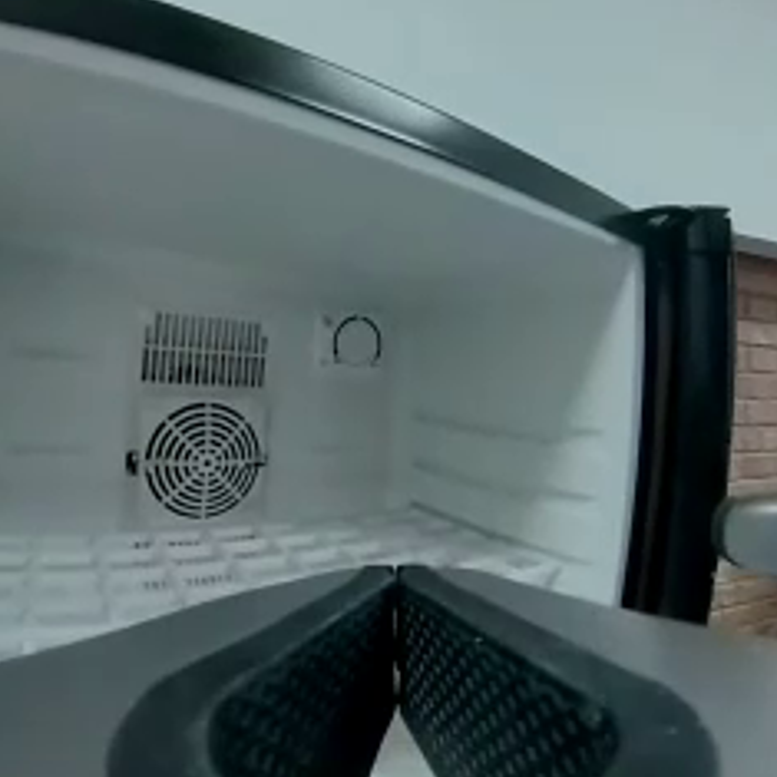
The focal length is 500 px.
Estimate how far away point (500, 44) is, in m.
0.760
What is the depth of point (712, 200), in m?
0.812
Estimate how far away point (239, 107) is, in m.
0.139
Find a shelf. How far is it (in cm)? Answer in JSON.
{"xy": [64, 573], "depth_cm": 21.4}
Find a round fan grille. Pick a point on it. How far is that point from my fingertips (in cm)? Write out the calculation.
Where the fingertips would meet: pixel (425, 559), depth ≈ 11.0 cm
Round fan grille: pixel (206, 461), depth ≈ 32.0 cm
Ahead = object depth - fingertip depth = 32.0 - 11.0 = 21.0 cm
Right of the fingertips ≈ -13.3 cm
Down from the fingertips ≈ 3.5 cm
Distance = sqrt(ahead^2 + right^2 + down^2) = sqrt(21.0^2 + (-13.3)^2 + 3.5^2) = 25.1 cm
